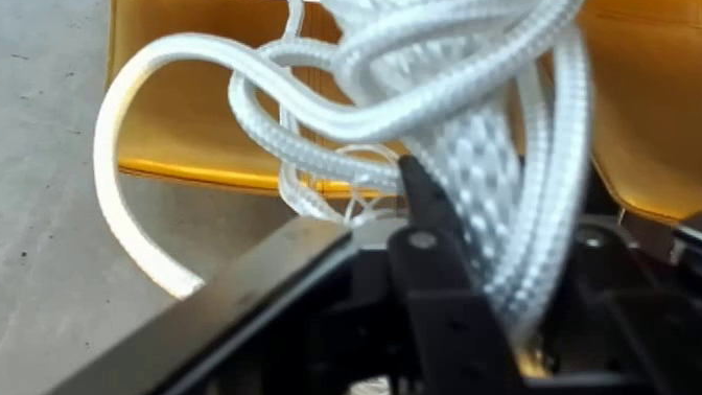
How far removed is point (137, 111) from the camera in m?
0.627

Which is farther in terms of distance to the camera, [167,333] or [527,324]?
[527,324]

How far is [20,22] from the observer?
1064mm

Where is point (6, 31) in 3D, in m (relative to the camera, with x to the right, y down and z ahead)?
(-0.478, -0.230, 1.039)

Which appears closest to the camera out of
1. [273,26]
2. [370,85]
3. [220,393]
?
[220,393]

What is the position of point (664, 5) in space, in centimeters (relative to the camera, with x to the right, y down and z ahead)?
(34.0, -20.8, 82.2)

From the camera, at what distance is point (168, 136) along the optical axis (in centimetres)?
62.0

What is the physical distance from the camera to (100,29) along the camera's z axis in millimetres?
1092

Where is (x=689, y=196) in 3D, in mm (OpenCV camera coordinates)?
(289, -1, 662)

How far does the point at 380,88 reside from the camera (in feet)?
0.495

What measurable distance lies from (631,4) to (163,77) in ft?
1.648

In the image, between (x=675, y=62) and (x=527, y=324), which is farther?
(x=675, y=62)

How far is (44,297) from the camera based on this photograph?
2.212ft

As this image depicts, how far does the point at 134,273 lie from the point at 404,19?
629mm

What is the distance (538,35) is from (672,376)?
0.072 metres

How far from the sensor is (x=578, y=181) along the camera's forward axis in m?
0.142

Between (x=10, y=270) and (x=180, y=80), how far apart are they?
228 mm

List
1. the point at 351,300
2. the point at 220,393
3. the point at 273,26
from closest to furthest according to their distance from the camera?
the point at 220,393, the point at 351,300, the point at 273,26

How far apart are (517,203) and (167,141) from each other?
50.7 centimetres

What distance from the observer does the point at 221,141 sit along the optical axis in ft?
2.060

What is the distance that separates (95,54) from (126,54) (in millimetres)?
377

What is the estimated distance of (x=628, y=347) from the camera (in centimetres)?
10.2

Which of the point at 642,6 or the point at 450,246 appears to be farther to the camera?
the point at 642,6
